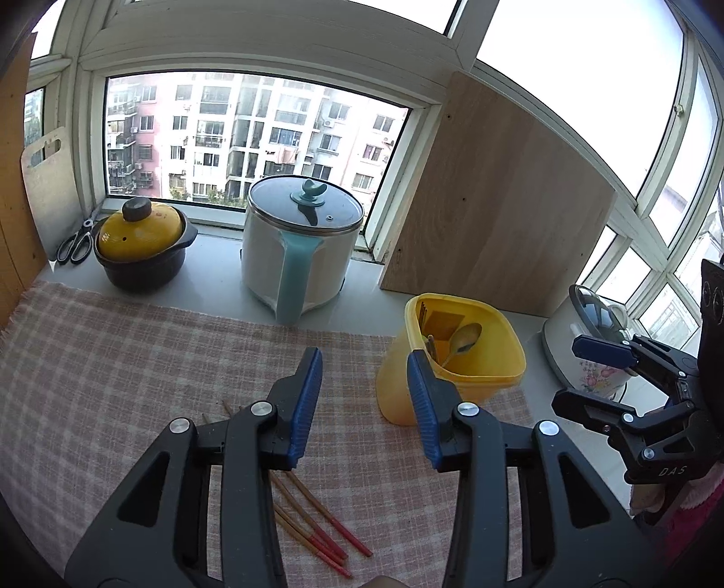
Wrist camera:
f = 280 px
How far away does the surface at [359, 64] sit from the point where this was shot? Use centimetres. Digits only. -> 31.9
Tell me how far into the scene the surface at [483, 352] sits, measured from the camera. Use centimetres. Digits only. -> 33.8
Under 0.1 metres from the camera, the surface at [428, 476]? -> No.
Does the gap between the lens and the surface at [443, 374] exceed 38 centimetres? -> No.
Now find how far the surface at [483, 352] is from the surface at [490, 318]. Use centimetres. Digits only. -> 4.7
